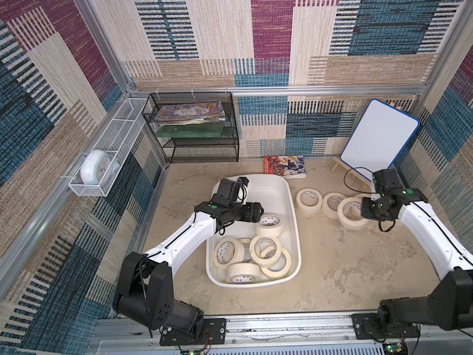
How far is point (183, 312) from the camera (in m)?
0.585
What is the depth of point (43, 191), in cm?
59.9
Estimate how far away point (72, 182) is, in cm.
64.3
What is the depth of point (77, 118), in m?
0.712
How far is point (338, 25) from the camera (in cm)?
79.9
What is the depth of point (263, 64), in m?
0.902
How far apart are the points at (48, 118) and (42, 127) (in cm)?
3.7
